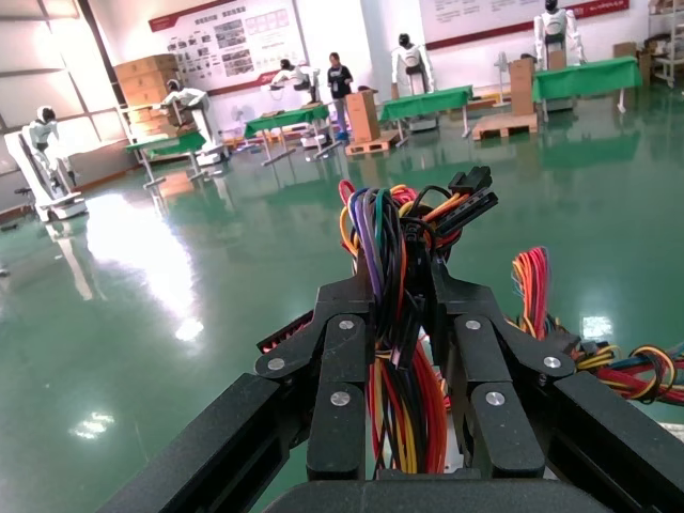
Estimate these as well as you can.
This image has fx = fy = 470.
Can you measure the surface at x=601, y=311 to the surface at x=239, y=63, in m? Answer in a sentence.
The straight-line distance between the surface at x=601, y=311 and the surface at x=239, y=63 is 8.95m.
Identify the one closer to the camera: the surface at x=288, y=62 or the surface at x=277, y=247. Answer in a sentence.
Of the surface at x=288, y=62 and the surface at x=277, y=247, the one in front from the camera's view is the surface at x=277, y=247.
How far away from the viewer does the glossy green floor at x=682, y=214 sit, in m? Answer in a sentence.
The depth of the glossy green floor at x=682, y=214 is 2.92m.
